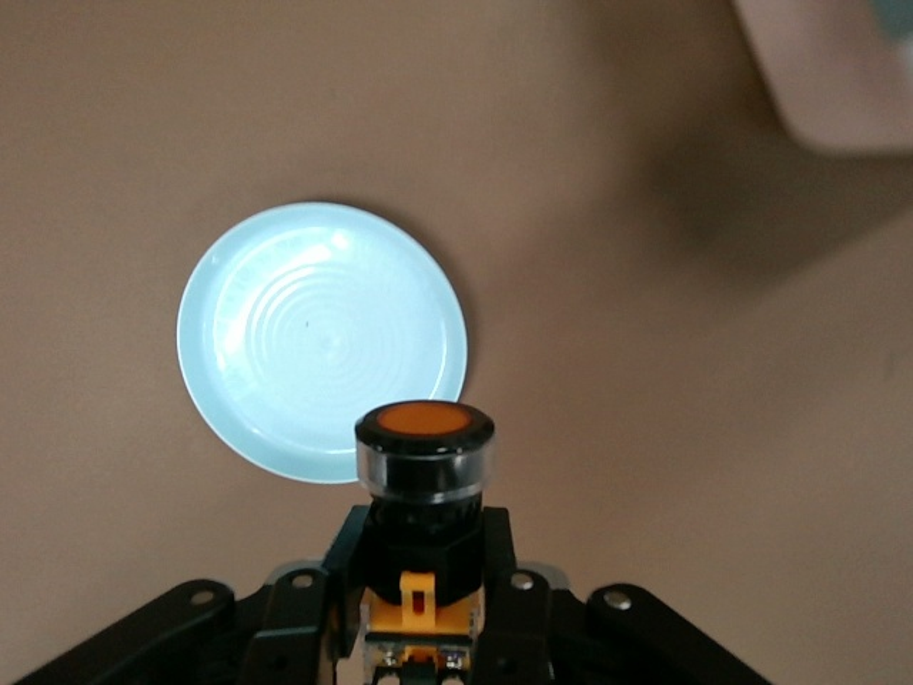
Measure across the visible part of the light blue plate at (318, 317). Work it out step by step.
True size ≈ 18.4 cm
Opposite edges: (207, 420), (424, 251)
Size in pixels = √((424 − 207)² + (420 − 251)²) = 275 px
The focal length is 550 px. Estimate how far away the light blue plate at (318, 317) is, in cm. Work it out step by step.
Depth = focal length × true size / size in pixels = 550 × 18.4 / 275 = 36.8 cm
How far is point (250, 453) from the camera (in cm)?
37.5
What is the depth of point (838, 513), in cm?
41.9
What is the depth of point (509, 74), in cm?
33.3
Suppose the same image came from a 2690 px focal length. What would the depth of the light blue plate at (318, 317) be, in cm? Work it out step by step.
Depth = focal length × true size / size in pixels = 2690 × 18.4 / 275 = 180.0 cm
